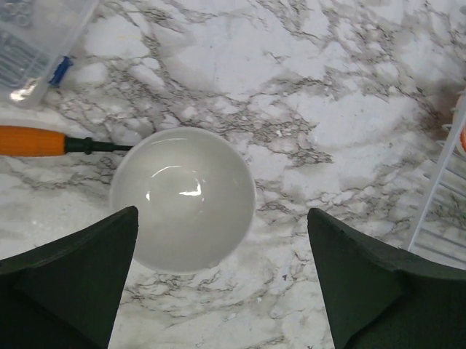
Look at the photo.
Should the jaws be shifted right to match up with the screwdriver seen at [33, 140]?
nope

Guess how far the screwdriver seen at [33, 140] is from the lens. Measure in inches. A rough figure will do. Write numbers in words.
ten inches

